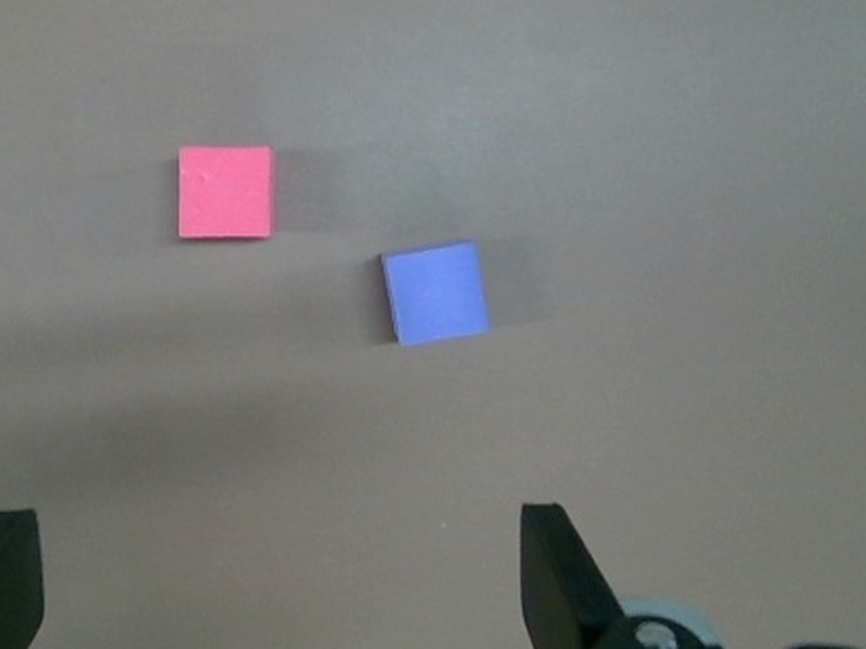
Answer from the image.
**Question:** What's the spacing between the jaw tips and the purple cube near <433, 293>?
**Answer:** 38.0 centimetres

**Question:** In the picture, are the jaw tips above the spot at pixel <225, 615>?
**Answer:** yes

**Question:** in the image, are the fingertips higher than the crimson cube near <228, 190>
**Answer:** no

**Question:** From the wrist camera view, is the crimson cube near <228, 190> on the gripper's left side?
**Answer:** yes

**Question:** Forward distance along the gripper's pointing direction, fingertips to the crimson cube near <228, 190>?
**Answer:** 37.8 centimetres

